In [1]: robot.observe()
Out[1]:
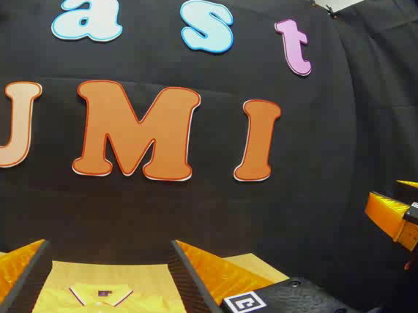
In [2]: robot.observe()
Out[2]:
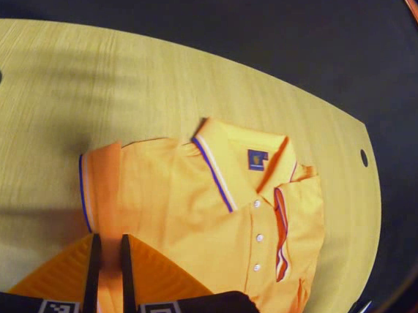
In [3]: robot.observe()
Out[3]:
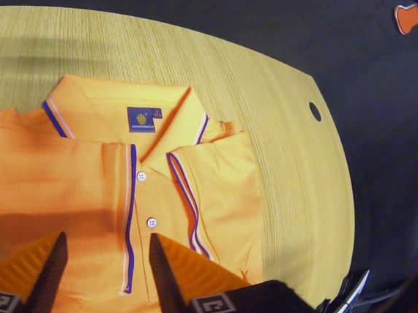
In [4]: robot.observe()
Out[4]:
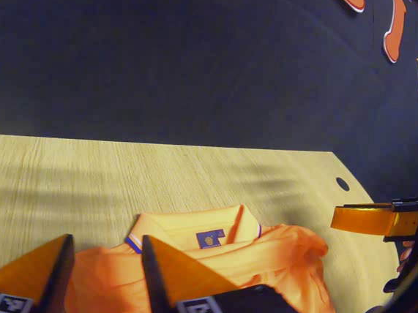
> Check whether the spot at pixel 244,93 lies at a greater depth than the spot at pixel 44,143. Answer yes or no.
Yes
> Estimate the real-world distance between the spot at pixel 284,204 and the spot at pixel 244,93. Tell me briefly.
It comes to 0.216 m.
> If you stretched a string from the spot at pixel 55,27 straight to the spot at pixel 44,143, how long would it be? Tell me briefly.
My estimate is 0.194 m.
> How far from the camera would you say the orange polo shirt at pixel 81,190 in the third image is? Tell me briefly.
I'd estimate 0.165 m.
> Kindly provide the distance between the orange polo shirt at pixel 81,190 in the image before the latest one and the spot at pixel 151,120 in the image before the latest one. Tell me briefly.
About 0.108 m apart.
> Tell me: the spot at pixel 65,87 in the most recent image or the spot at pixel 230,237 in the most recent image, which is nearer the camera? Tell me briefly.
The spot at pixel 65,87 in the most recent image is in front.
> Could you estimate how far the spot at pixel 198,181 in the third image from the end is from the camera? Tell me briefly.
0.249 m or so.
